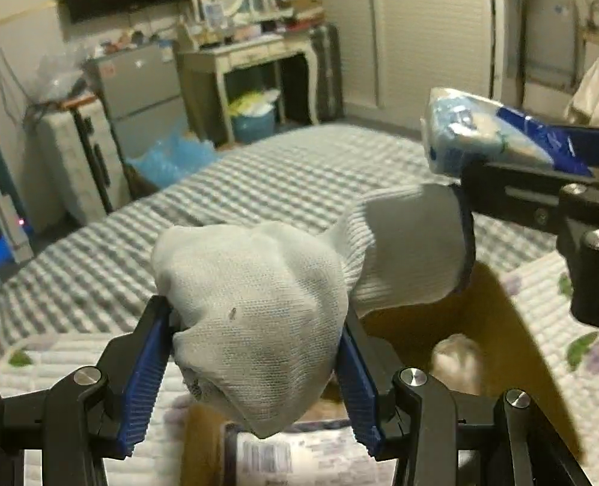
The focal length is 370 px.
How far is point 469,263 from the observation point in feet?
0.40

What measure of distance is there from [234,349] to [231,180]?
0.48 meters

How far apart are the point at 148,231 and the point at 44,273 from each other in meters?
0.15

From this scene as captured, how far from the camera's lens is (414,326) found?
0.30 metres

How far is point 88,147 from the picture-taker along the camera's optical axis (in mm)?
1381

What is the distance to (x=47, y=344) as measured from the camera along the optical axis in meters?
0.29

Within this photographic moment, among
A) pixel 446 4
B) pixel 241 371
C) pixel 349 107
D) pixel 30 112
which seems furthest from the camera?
pixel 349 107

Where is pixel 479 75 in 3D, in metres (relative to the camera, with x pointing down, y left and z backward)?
(-0.955, -1.107, -1.862)

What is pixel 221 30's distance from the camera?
5.918 feet

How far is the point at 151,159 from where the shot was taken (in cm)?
139.8

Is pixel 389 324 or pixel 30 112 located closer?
pixel 389 324

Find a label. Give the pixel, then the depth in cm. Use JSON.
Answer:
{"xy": [298, 474], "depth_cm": 19.1}

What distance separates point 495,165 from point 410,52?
2397 mm

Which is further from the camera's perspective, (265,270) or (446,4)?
(446,4)

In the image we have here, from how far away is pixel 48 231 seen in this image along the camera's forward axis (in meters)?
1.68

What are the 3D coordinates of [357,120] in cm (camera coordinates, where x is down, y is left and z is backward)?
(-86.1, -43.3, -253.4)

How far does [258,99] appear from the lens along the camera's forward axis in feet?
6.96

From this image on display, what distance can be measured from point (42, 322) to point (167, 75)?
1.59 m
